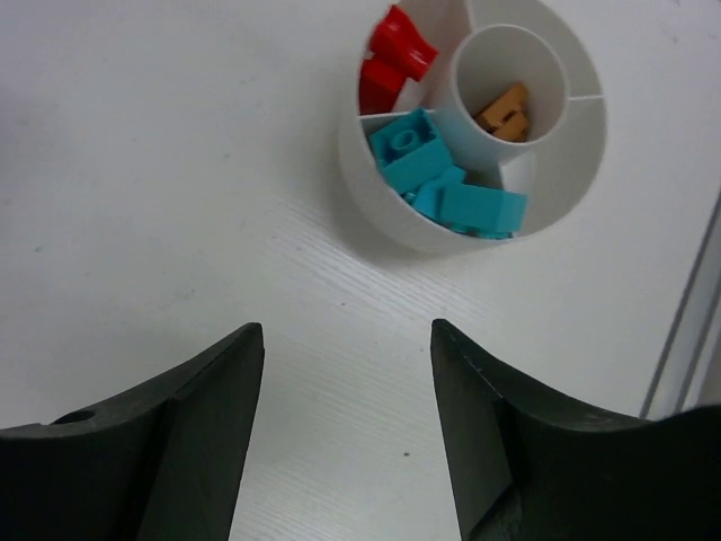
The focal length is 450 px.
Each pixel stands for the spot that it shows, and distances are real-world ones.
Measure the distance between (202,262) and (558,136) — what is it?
238 millimetres

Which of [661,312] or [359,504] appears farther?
[661,312]

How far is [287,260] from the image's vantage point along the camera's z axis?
0.305m

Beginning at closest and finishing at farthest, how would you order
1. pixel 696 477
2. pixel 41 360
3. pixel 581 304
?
1. pixel 696 477
2. pixel 41 360
3. pixel 581 304

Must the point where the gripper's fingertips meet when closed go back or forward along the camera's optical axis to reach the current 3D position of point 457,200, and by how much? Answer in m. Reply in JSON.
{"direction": "forward", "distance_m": 0.070}

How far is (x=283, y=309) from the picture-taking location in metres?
0.302

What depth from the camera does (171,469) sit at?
77 mm

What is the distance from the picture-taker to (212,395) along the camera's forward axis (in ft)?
0.320

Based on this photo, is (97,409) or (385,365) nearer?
(97,409)

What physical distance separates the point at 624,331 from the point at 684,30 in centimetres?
27.3

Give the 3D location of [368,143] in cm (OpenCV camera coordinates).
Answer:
(0.3, -6.8, 23.4)

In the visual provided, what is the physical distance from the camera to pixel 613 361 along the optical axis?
1.147 feet

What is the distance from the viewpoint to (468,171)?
242mm

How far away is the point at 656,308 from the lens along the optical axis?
0.361m

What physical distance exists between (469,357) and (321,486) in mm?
235

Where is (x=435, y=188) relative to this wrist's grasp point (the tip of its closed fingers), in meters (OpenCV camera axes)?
(0.043, -0.063, 0.081)

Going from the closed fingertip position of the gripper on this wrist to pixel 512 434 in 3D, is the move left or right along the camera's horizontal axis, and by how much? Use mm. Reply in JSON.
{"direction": "right", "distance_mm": 28}

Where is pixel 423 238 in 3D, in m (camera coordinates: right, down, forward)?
(0.034, -0.020, 0.256)

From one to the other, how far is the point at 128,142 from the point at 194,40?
0.085m

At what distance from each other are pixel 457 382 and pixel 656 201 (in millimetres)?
356

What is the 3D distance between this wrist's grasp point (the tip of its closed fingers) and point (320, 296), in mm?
160

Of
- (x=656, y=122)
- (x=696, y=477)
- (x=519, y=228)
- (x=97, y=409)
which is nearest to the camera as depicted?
(x=696, y=477)

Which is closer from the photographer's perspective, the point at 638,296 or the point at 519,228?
the point at 519,228

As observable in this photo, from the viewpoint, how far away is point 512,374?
3.75 inches

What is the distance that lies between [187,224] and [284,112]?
10.3cm

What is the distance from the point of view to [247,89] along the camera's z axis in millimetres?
309

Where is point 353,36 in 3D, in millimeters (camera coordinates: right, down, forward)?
(-7, -175, 327)
